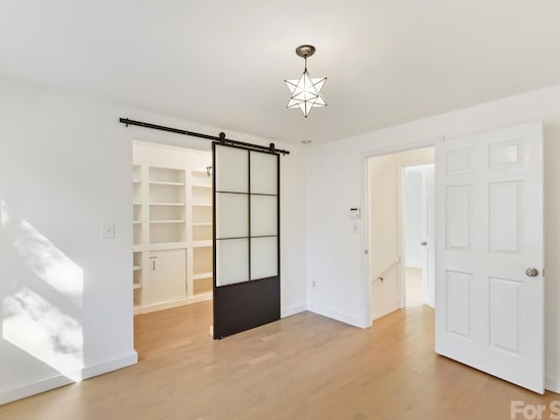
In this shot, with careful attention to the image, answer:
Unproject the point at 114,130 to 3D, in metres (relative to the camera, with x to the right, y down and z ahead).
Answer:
(-1.55, -0.74, 2.82)

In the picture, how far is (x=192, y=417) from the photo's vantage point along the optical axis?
2066 mm

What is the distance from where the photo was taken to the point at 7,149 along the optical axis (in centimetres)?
234

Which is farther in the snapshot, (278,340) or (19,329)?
(278,340)

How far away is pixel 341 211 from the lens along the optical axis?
4.00m

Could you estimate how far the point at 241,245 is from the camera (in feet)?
12.3

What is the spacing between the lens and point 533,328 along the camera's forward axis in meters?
2.25

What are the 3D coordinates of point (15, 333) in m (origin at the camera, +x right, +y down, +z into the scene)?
(-2.03, 0.95, 2.32)

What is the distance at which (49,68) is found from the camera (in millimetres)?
2151

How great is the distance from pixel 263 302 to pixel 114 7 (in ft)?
10.8

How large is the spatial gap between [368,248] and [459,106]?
186 cm

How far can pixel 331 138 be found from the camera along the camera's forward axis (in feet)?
13.0

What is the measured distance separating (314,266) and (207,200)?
2287 millimetres

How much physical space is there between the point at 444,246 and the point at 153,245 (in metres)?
3.92

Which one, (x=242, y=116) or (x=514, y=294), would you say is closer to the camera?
(x=514, y=294)

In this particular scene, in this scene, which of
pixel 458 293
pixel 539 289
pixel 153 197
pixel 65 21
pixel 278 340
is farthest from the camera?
pixel 153 197

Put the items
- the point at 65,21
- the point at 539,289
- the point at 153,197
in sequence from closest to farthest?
the point at 65,21, the point at 539,289, the point at 153,197

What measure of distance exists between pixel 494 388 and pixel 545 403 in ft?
1.01

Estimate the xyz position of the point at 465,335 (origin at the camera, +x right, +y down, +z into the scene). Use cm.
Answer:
(174, 118, 269)

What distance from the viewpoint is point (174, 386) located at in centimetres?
244

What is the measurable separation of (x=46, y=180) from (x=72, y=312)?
1.13 metres

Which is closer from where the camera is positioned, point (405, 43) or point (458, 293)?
point (405, 43)

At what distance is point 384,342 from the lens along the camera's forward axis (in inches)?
127
